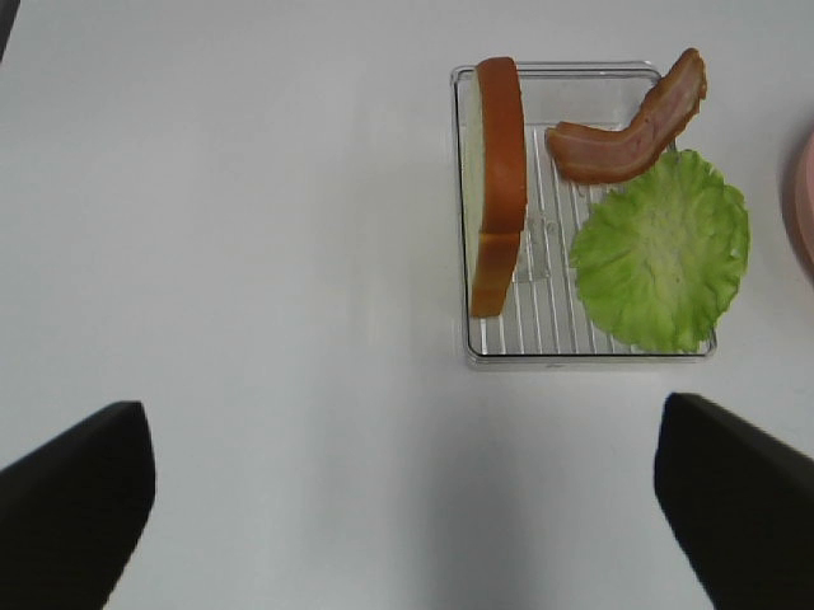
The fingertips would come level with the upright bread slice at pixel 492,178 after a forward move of 18 cm.
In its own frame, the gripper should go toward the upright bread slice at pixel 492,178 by 4 cm to the right and 1 cm up.
